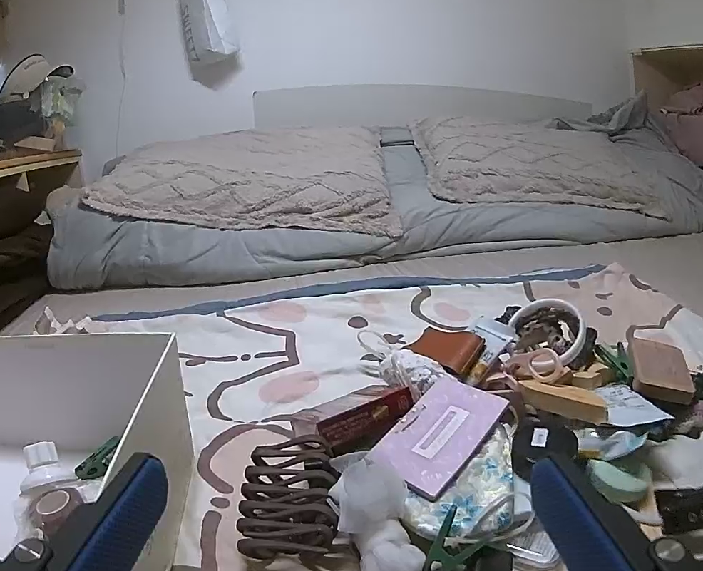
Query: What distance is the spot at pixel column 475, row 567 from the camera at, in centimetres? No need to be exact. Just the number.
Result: 19
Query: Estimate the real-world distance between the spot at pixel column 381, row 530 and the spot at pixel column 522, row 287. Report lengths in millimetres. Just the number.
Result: 490
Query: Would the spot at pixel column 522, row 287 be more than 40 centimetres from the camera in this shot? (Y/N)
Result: Y
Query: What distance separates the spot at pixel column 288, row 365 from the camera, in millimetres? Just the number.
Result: 478
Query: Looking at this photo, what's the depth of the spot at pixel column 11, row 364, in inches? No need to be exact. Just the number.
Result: 12
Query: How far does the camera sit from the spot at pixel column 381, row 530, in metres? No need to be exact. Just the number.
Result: 0.22
